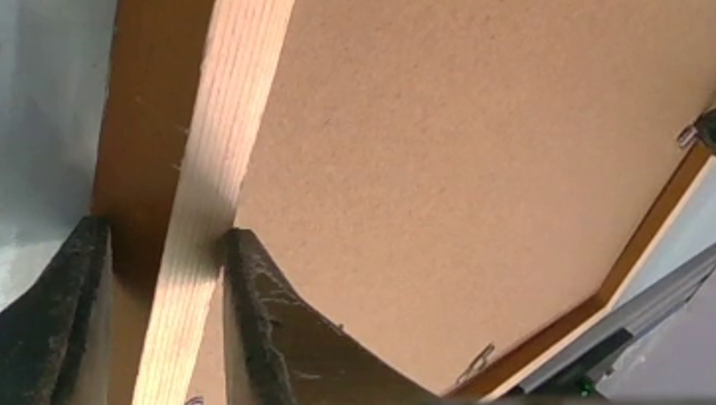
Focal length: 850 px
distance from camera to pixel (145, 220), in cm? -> 13.5
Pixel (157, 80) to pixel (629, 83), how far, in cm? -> 21.1
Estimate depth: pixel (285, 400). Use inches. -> 3.0
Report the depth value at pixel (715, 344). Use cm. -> 91.6
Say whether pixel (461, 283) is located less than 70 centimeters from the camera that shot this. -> yes
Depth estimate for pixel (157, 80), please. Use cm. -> 12.0
